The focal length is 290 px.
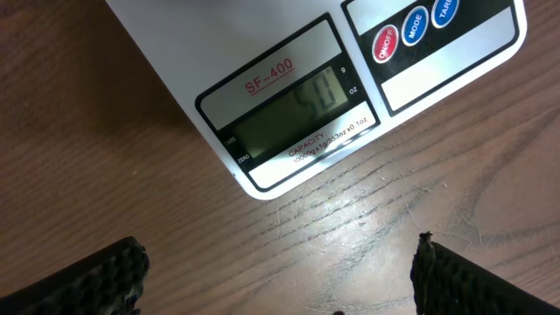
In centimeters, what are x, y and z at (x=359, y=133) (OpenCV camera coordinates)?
(3.7, -1.2, 13.7)

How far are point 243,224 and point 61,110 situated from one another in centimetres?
11.1

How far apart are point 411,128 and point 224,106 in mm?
101

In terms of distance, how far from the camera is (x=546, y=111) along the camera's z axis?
156 mm

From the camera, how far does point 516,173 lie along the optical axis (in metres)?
0.166

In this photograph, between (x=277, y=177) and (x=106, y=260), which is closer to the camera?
(x=106, y=260)

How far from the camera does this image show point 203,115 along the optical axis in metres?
0.125

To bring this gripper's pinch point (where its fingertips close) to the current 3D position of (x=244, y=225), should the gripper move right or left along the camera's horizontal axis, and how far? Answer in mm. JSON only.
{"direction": "left", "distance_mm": 21}

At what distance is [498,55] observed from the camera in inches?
5.18

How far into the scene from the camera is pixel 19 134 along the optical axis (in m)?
0.144

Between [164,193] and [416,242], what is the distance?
0.153 meters

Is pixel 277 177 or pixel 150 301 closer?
pixel 277 177

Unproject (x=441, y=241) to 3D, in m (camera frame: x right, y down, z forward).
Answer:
(0.099, 0.052, 0.175)

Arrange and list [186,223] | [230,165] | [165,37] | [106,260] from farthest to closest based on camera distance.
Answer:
[186,223] → [230,165] → [165,37] → [106,260]

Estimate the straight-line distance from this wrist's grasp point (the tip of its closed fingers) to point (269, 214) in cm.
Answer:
6.9

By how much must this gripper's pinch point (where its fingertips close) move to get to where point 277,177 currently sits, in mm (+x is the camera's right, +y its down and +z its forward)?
(-1, -24, 45)

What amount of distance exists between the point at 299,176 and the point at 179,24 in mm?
85

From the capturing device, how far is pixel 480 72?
5.26 inches

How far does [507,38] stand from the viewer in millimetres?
129

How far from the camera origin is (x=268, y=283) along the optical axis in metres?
0.177

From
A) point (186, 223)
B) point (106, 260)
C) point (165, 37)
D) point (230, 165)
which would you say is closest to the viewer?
point (106, 260)

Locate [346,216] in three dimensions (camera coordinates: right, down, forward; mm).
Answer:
(38, 34, 167)

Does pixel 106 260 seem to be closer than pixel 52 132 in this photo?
Yes

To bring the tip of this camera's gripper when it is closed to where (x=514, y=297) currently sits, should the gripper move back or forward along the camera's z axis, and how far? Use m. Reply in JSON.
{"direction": "back", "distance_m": 0.034}

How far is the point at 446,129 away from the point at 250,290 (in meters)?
0.150

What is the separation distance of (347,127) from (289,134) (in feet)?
0.093

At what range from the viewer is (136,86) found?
0.462ft
